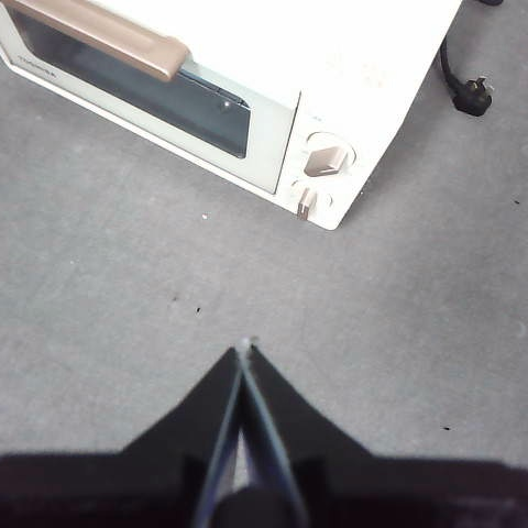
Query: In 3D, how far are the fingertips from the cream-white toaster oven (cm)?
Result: 23.3 centimeters
